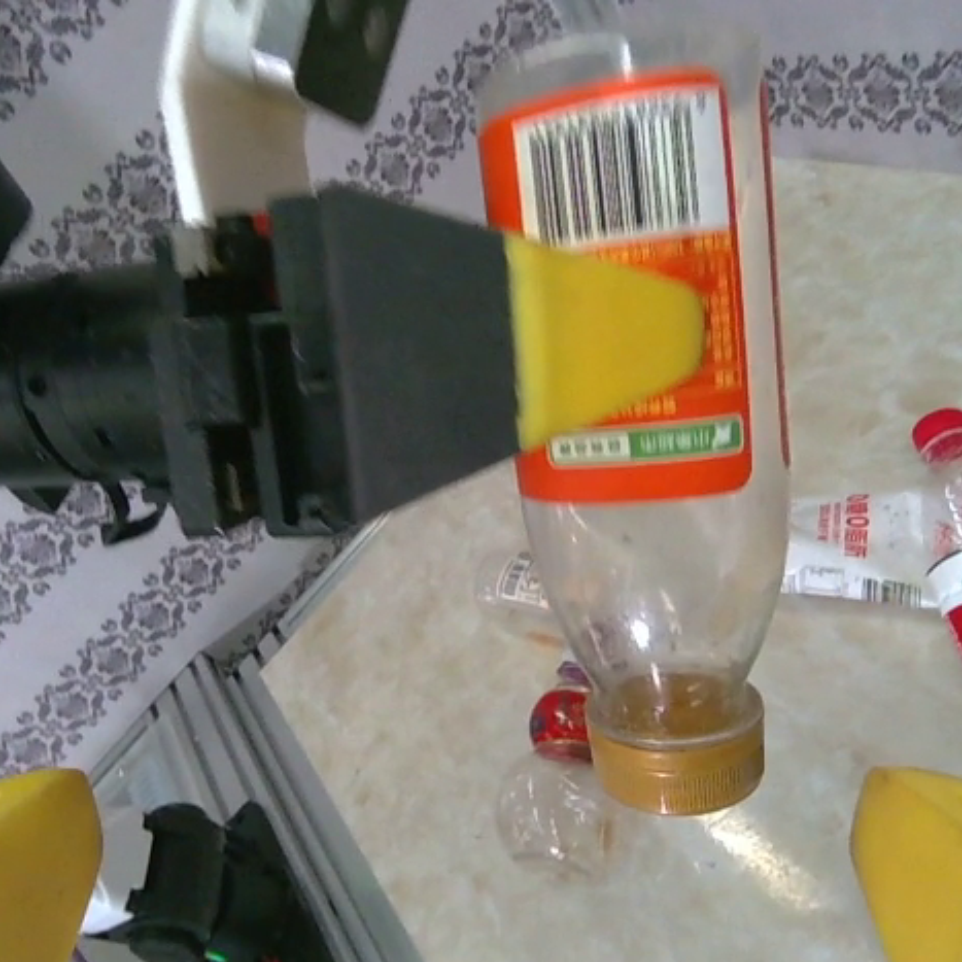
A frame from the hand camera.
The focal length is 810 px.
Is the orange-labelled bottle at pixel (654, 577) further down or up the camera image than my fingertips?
up
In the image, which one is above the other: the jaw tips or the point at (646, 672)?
the point at (646, 672)
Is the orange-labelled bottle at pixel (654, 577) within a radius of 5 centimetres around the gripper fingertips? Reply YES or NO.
NO
